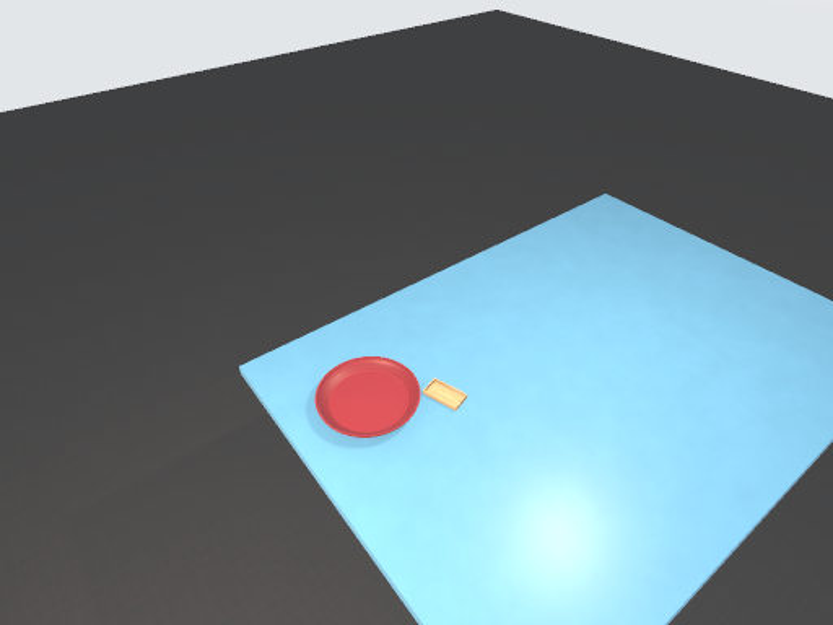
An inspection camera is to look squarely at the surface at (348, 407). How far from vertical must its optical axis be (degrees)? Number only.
0

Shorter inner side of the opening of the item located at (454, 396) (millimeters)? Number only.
39

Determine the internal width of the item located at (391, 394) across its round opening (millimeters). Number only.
206

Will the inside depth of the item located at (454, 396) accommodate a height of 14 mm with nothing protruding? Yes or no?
No

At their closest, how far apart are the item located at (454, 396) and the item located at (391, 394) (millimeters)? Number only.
13

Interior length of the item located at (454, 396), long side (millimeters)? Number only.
77

